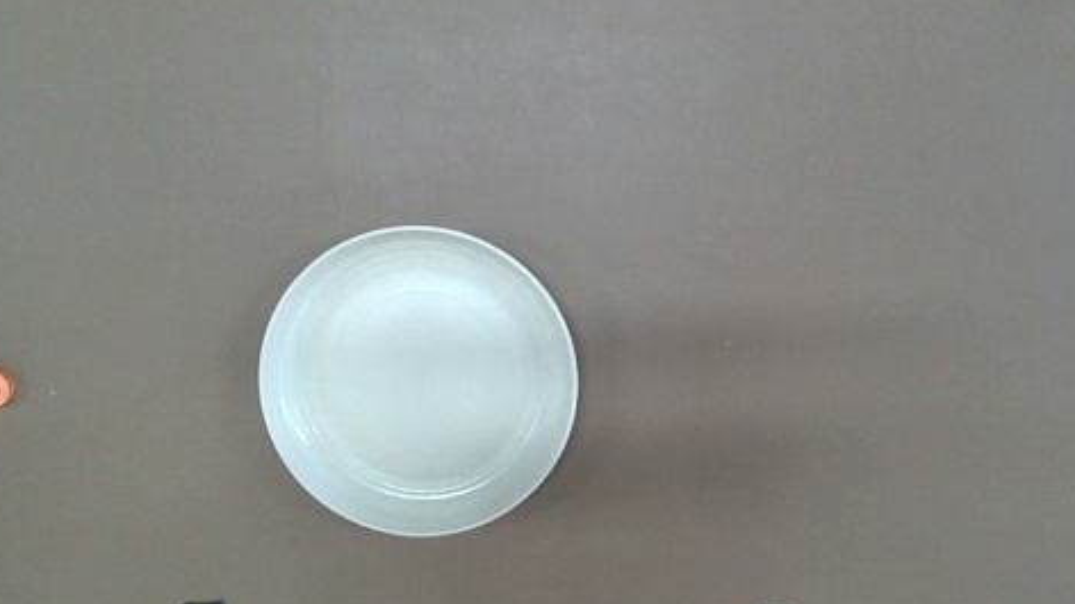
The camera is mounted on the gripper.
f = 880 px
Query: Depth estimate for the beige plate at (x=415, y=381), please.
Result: 56.9 cm
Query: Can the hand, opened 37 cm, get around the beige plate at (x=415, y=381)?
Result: yes
